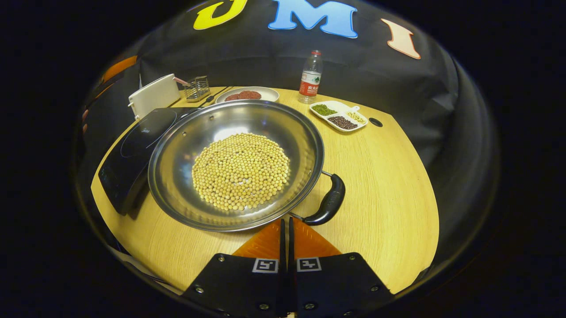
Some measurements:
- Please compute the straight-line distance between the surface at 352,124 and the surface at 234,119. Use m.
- 0.312 m
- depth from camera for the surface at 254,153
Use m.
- 0.246 m
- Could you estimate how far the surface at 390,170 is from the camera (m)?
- 0.261 m
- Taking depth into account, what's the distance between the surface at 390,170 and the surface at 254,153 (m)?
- 0.302 m
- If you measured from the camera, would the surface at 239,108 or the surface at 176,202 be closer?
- the surface at 176,202
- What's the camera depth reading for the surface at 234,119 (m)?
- 0.269 m
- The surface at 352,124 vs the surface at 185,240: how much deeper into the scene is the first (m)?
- 0.213 m
